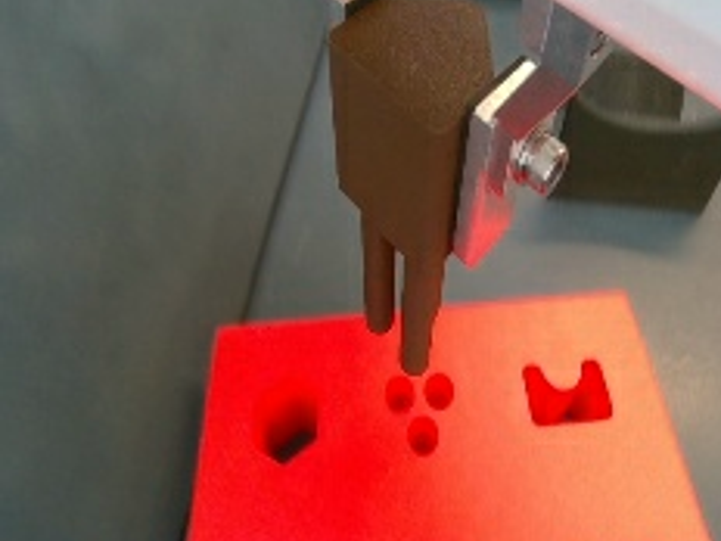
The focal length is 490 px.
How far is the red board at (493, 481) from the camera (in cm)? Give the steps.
Actual size ≈ 22.9 cm
Opposite edges: (197, 481), (688, 481)
Apparent size = 688 - 197 = 491 px
Distance = focal length · actual size / apparent size = 490 · 22.9 / 491 = 22.9 cm
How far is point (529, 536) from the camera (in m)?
0.21
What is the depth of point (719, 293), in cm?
33.4
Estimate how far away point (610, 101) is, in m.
0.41
